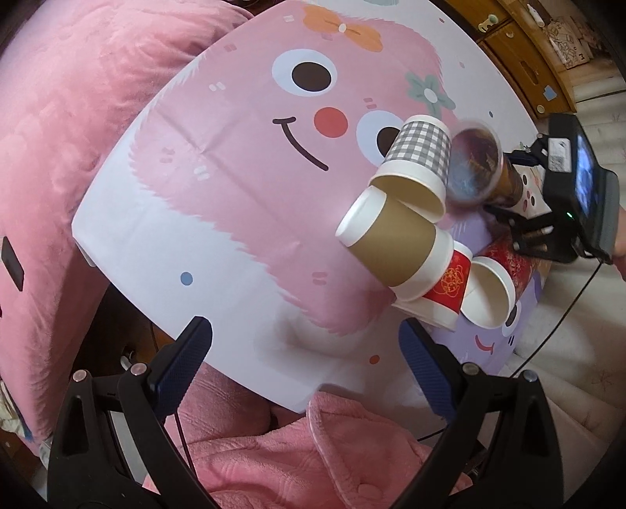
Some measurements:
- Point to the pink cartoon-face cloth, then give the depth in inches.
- (243, 165), 8.7in
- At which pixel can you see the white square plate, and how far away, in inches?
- I can't see the white square plate here.
